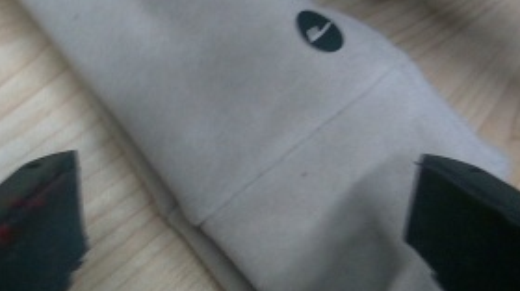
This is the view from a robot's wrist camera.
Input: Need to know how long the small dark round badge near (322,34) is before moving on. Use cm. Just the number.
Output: 1.4
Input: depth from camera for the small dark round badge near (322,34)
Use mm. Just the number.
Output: 104
